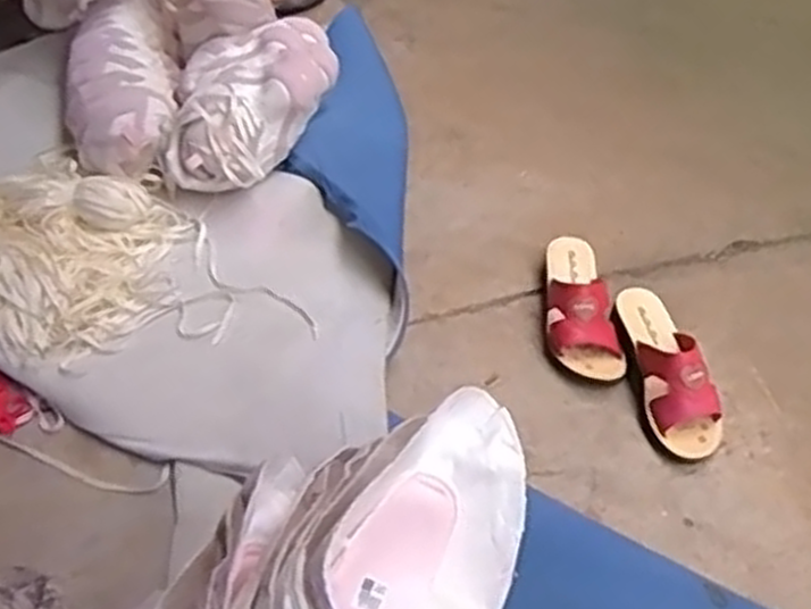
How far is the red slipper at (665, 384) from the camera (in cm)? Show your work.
Opposite edges: (649, 289), (695, 460)
Physical span across the line of sight ≈ 21.5 cm
Span in the image = √((695 - 649)² + (460 - 289)²) = 177 px
Focal length ≈ 900 px
Distance = focal length · physical span / span in the image = 900 · 21.5 / 177 = 109.3 cm
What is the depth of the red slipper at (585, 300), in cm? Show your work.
Opposite edges: (560, 236), (595, 381)
Physical span across the line of sight ≈ 19.2 cm
Span in the image = √((595 - 560)² + (381 - 236)²) = 149 px
Distance = focal length · physical span / span in the image = 900 · 19.2 / 149 = 116.0 cm
